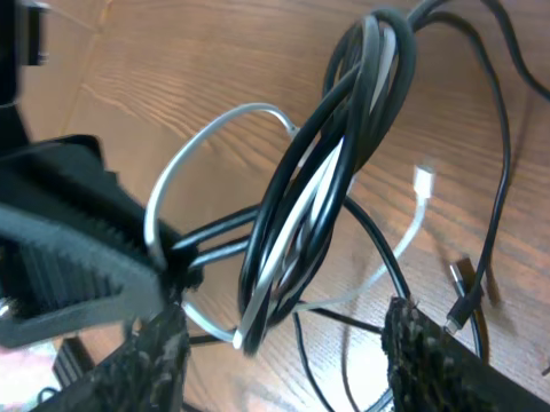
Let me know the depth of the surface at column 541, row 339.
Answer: 24.3cm, roughly.
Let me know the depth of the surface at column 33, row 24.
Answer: 13.4cm, roughly.
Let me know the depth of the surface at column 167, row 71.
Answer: 59.2cm, roughly.
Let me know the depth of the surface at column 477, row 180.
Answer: 28.4cm, roughly.
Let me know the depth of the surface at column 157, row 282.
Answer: 10.7cm, roughly.
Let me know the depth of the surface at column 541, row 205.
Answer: 25.6cm, roughly.
